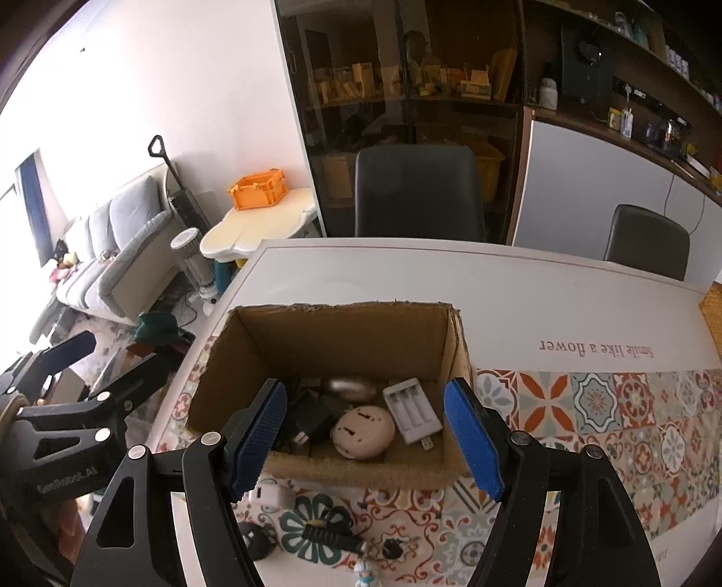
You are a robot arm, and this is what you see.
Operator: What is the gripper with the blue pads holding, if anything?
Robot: Nothing, it's open and empty
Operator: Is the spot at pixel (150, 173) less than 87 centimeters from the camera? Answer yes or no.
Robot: no
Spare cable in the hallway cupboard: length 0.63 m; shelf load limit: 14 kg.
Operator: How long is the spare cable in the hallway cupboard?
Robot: 0.63 m
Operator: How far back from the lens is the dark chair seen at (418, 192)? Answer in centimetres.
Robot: 78.0
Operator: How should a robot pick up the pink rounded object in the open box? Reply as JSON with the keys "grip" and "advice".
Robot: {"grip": "gentle, on opposite sides", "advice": "Lower the open jaws from above, avoid the items beside it, close lightly and lift straight up."}
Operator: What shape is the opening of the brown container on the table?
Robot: Roughly rectangular
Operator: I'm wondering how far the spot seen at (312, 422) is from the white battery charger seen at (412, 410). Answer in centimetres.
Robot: 12.0
